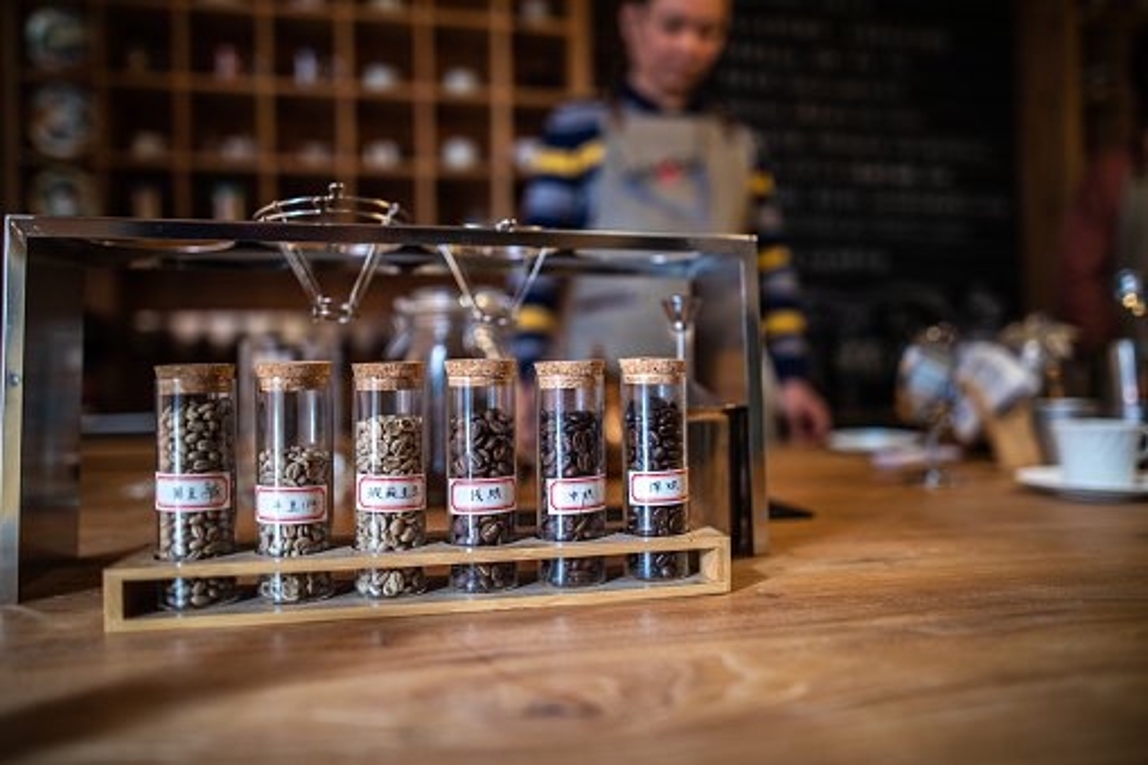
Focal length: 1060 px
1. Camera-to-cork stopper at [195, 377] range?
45.3 centimeters
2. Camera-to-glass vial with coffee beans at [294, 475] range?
45.1 centimeters
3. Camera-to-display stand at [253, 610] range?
43.7 centimeters
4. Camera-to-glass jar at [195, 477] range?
44.6 centimeters
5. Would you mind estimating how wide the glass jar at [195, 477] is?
3.2 centimeters
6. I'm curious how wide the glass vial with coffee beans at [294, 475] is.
3.2 centimeters
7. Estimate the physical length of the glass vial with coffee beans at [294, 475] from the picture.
10.2 centimeters
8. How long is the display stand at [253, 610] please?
25.6 centimeters
